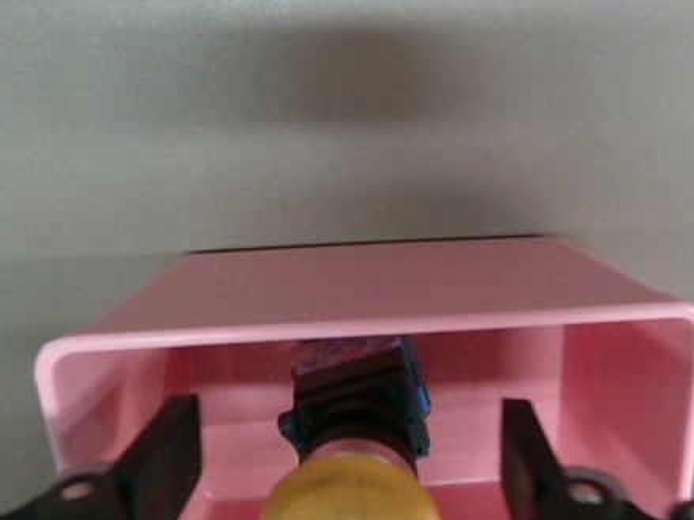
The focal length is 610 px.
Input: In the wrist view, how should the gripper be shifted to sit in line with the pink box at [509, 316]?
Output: right by 3 cm, up by 4 cm
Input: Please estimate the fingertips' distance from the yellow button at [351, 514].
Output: roughly 4 cm
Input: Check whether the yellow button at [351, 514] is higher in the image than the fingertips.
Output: no
